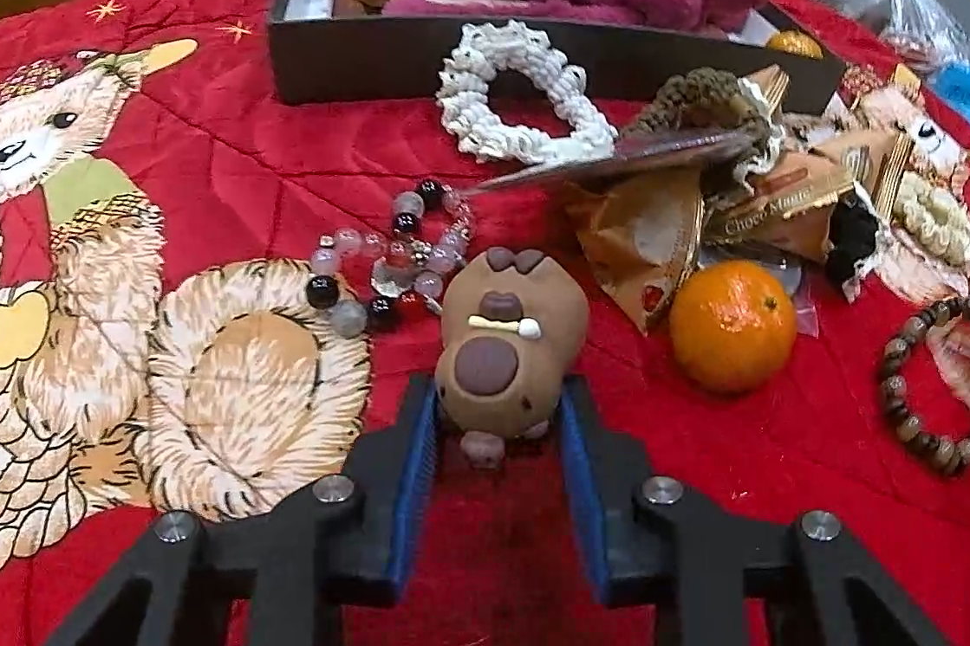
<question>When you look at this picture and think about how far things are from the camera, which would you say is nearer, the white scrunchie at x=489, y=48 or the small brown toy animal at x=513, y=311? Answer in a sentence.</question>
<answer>For the white scrunchie at x=489, y=48 versus the small brown toy animal at x=513, y=311, closer to the camera is the small brown toy animal.</answer>
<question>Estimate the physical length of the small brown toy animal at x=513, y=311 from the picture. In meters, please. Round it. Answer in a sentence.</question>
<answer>Along its longest axis, the small brown toy animal at x=513, y=311 measures 0.05 metres.</answer>
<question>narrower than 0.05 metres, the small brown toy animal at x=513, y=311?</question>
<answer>yep</answer>
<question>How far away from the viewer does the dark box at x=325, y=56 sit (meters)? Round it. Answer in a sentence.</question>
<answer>The camera sees the dark box at x=325, y=56 at a depth of 0.20 metres.</answer>
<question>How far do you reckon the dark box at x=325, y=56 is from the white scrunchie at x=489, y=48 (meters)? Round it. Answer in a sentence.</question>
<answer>The straight-line distance between the dark box at x=325, y=56 and the white scrunchie at x=489, y=48 is 0.07 metres.</answer>
